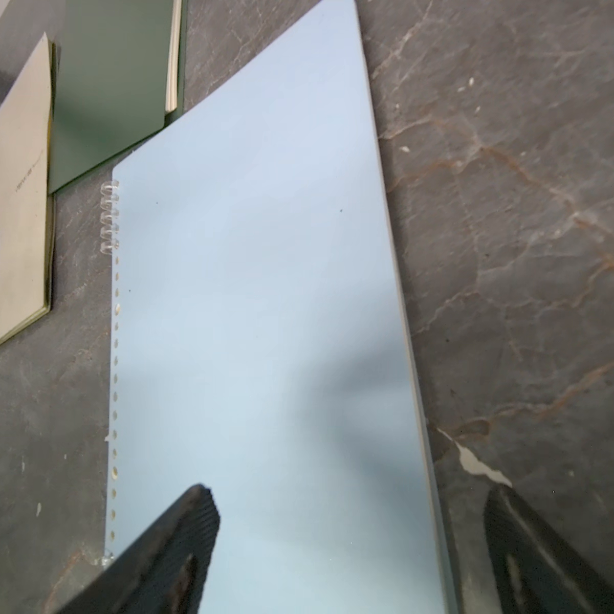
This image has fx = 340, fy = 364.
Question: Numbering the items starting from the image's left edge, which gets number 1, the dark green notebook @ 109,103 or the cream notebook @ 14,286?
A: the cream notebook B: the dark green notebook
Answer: A

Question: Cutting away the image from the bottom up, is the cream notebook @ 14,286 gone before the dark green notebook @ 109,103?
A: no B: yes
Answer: B

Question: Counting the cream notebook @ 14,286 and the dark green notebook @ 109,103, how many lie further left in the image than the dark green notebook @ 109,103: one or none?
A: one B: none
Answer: A

